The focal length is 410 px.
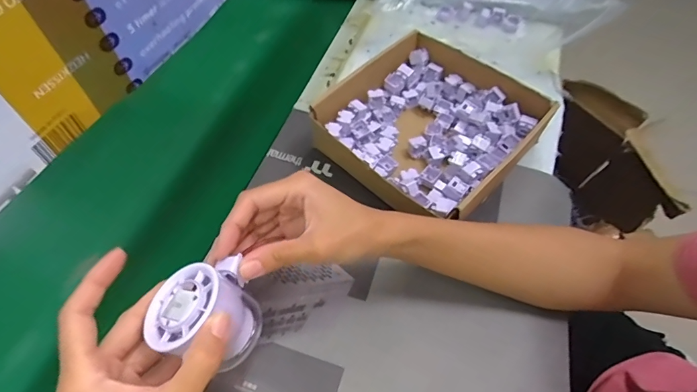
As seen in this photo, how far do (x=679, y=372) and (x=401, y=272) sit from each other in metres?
0.36

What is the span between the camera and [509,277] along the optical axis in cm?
36.8

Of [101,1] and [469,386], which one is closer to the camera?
[101,1]

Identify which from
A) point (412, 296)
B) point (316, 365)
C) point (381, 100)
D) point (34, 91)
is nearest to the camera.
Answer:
point (34, 91)

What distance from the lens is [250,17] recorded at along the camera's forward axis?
703 mm

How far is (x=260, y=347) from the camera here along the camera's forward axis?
374 mm

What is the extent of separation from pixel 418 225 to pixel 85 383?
0.810ft

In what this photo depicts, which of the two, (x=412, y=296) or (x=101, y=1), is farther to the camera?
(x=412, y=296)

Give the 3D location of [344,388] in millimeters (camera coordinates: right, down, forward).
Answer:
(-4, 168, 358)

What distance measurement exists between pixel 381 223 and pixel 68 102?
21.9 centimetres

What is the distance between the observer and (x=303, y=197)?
30.5cm

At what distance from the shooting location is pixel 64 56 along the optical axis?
0.664 feet

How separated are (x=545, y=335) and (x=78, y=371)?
377 mm

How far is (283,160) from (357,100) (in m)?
0.12

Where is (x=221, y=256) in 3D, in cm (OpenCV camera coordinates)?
(-9.0, 4.3, 28.9)

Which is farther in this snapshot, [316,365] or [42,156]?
[316,365]

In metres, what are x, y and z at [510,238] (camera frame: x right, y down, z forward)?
(0.144, 0.038, 0.364)

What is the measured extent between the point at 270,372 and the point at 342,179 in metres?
0.22

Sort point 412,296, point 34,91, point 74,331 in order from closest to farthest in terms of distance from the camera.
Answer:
1. point 34,91
2. point 74,331
3. point 412,296

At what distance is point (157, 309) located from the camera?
0.27 m

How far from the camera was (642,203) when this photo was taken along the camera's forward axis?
1092 millimetres

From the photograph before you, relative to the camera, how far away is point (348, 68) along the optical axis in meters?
0.61

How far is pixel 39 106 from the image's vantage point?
0.20m
